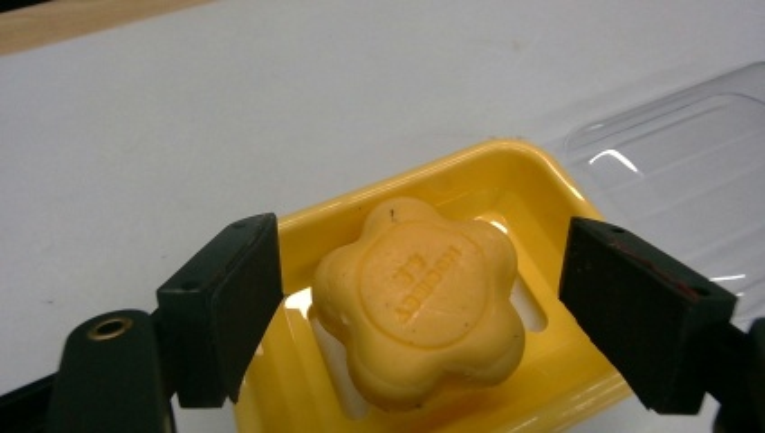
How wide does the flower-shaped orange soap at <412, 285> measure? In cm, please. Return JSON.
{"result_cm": 5.9}

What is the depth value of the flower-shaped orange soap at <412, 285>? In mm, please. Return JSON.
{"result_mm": 110}

